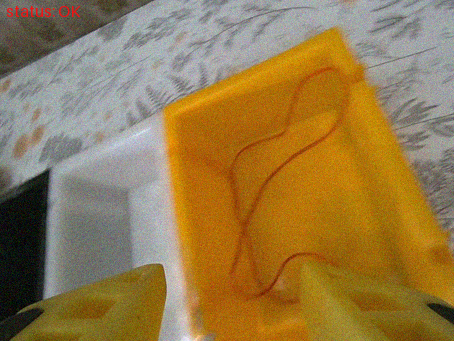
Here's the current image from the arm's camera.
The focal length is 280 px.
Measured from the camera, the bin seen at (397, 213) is 12 cm away.
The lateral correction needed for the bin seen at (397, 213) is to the right.
